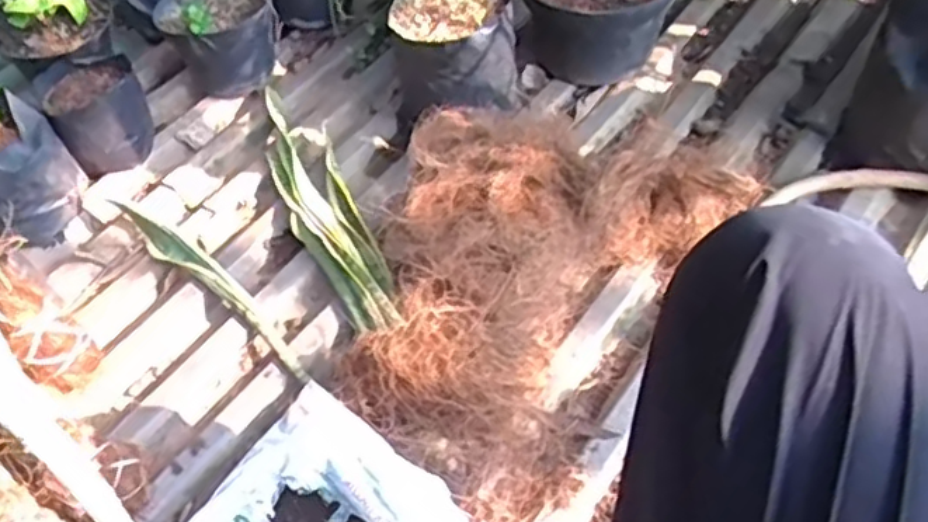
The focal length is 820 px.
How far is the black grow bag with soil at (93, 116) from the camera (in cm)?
114.0
